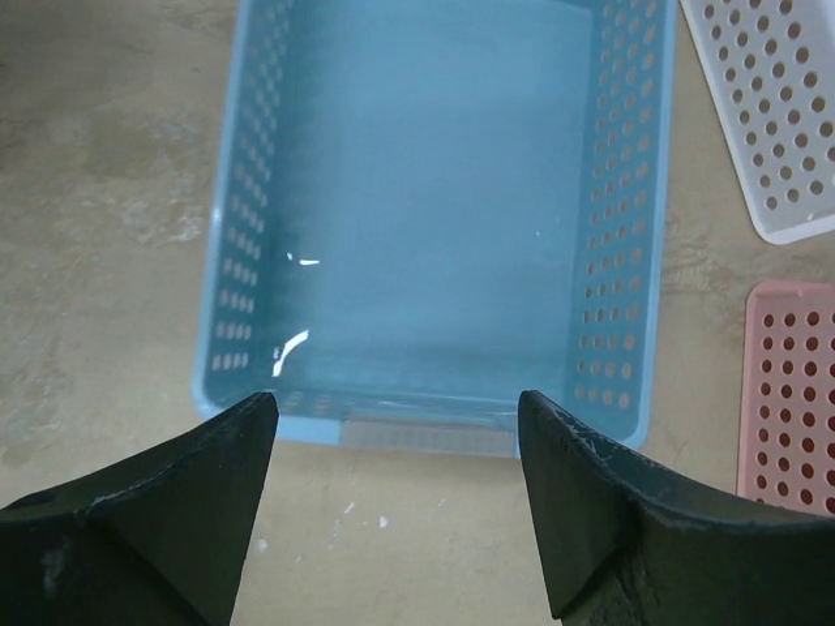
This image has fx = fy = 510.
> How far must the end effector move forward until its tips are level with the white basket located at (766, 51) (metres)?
0.242 metres
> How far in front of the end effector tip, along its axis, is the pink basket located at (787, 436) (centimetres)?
7.3 centimetres
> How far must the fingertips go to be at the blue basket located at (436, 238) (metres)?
0.185 metres
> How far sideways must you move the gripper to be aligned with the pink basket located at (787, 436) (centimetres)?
right: 23.5 centimetres
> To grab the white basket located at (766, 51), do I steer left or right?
right
